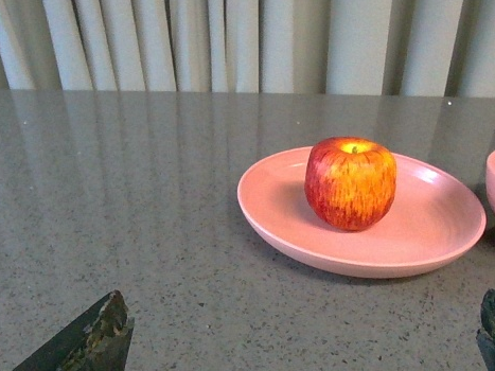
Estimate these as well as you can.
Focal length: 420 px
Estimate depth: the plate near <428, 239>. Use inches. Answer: 13 inches
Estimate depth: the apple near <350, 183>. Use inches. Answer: 12 inches
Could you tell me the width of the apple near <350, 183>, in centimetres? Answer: 7 centimetres
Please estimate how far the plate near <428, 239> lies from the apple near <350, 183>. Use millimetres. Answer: 84 millimetres
